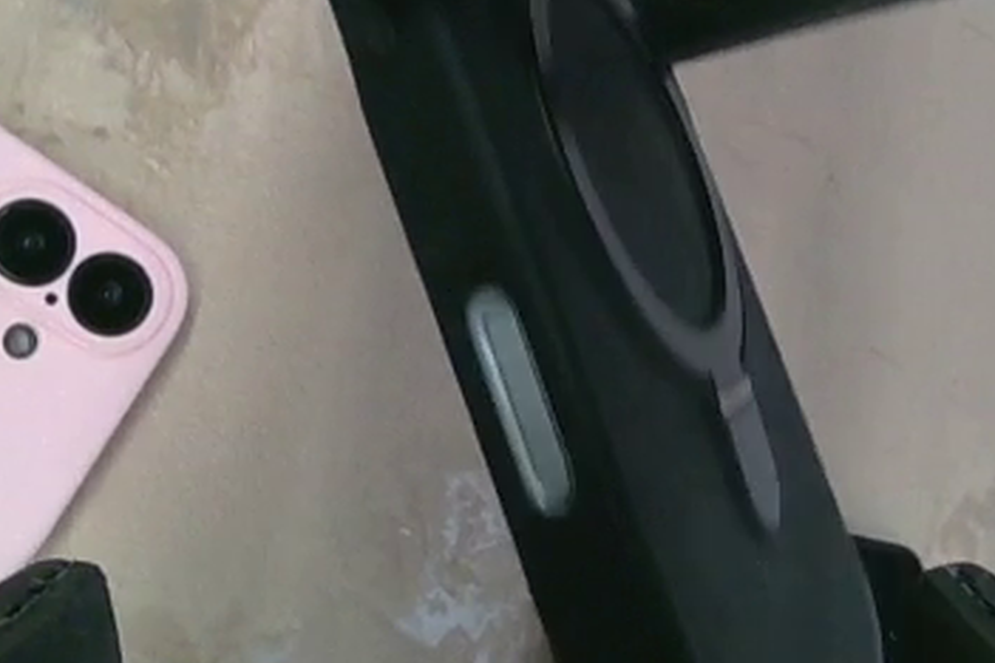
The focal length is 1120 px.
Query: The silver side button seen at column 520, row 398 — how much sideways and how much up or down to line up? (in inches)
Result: 0.0 in right / 0.7 in up
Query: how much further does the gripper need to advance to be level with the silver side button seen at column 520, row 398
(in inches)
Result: about 0.3 in
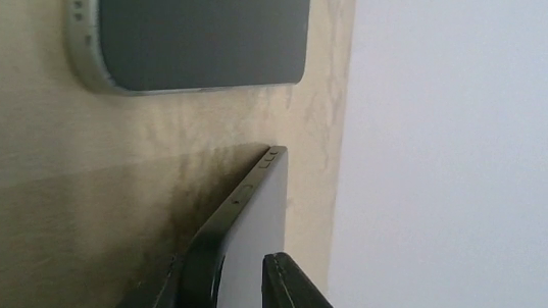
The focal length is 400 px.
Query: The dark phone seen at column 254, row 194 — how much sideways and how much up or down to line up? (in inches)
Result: 0.4 in right / 0.0 in up
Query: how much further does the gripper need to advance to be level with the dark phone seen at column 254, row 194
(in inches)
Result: about 1.4 in
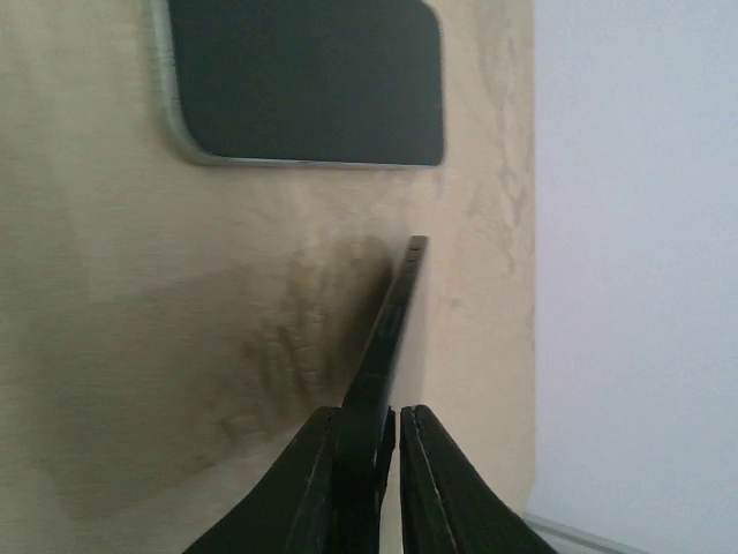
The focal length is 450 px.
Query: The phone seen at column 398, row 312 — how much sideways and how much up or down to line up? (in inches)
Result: 0.3 in right / 0.3 in up
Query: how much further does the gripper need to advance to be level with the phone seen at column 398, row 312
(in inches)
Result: about 1.5 in
